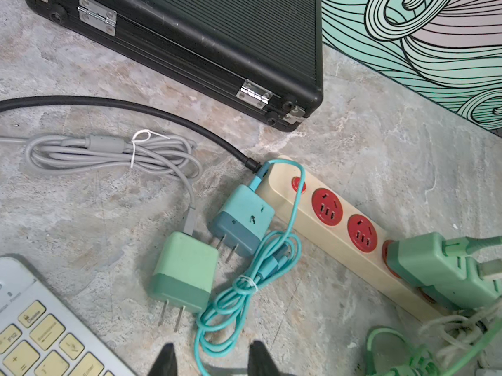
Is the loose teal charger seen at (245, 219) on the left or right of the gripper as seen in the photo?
Right for the loose teal charger seen at (245, 219).
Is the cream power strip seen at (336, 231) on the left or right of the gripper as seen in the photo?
Right for the cream power strip seen at (336, 231).
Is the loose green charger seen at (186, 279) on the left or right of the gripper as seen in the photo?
Left for the loose green charger seen at (186, 279).
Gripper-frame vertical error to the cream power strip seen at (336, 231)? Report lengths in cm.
The TCP, moving up or down in the gripper frame to center on the cream power strip seen at (336, 231), needs to go 6.5 cm down.
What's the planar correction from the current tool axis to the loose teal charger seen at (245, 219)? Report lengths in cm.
To center the loose teal charger seen at (245, 219) on the tool axis, the gripper moves 2.7 cm right and 3.7 cm down.
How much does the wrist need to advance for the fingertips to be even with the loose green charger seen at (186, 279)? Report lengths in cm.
8.8 cm from the fingertips.
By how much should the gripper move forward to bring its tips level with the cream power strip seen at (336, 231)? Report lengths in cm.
16.3 cm ahead.
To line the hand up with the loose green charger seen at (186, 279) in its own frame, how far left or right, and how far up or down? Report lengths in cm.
Move the gripper 1.9 cm left and 5.3 cm down.
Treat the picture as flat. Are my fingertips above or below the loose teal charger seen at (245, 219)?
In the picture, the fingertips are below the loose teal charger seen at (245, 219).
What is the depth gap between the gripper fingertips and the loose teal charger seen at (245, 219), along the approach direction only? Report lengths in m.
About 0.138 m, forward only.
